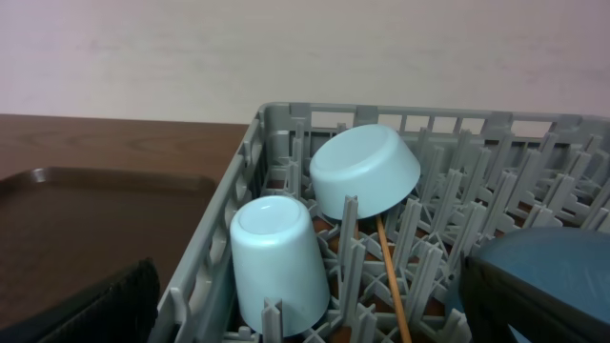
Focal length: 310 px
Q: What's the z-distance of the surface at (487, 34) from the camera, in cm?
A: Approximately 51.8 centimetres.
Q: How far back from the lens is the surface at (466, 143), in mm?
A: The surface at (466, 143) sits about 406 millimetres away.
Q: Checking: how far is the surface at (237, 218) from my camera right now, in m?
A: Close to 0.220 metres.
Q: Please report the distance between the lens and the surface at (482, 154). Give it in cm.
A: The surface at (482, 154) sits about 38.3 centimetres away.
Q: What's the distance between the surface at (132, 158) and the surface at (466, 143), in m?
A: 0.499 metres
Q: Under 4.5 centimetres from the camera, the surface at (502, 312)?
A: No
